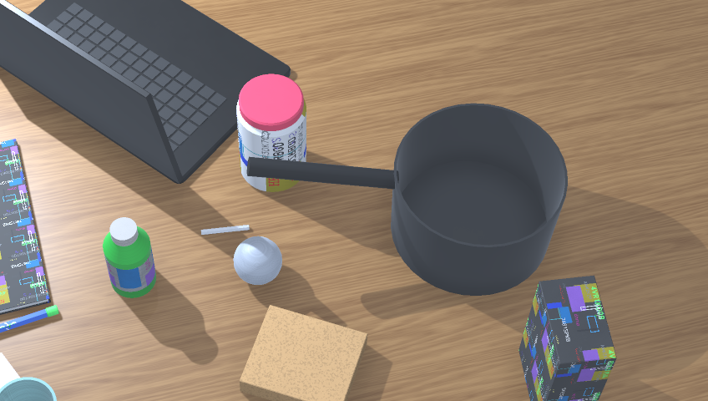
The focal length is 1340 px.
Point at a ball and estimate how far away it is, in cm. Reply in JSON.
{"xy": [257, 260], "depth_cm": 153.5}
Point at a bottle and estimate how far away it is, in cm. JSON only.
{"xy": [129, 259], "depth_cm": 149.7}
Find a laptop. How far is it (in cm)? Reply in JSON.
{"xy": [150, 55], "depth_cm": 174.6}
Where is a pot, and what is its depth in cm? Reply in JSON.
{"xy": [462, 195], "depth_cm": 165.2}
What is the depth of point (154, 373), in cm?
151.1
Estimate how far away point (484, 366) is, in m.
1.53
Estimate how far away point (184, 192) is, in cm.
164.6
